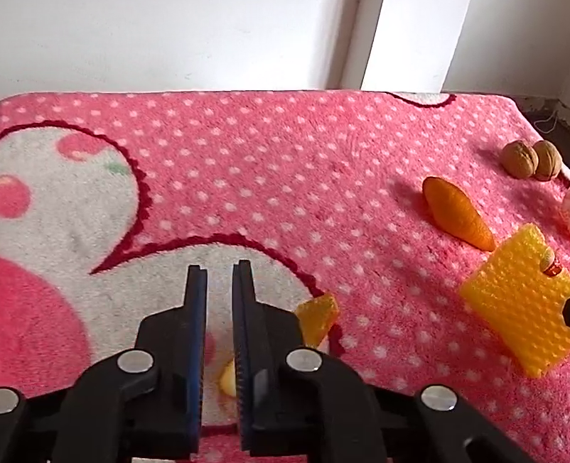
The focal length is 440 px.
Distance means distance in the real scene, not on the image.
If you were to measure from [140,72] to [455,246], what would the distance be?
86.9 centimetres

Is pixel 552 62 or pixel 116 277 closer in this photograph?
pixel 116 277

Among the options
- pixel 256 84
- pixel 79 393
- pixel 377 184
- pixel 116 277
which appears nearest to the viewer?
pixel 79 393

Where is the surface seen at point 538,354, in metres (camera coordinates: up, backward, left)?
(-0.075, -0.216, -0.147)

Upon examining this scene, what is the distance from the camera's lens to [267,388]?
0.263 ft

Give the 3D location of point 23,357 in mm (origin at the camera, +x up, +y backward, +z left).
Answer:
(-62, -167, 114)

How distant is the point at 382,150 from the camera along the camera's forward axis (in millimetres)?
340

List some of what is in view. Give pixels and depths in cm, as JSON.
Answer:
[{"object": "pink dotted blanket", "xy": [286, 158], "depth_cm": 30.9}, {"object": "peel", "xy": [316, 314], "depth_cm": 20.3}]

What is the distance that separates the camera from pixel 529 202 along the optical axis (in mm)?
337

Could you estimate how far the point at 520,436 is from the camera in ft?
0.62

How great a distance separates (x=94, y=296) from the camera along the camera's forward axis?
20.2 cm

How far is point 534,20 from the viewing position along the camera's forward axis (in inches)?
51.72

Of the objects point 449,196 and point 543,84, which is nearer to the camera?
point 449,196

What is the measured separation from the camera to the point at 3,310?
17.6 cm

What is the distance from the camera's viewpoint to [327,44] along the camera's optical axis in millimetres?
1038

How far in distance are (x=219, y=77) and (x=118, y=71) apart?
0.818 ft

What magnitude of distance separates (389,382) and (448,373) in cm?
3.6

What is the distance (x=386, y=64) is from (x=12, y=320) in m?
1.02
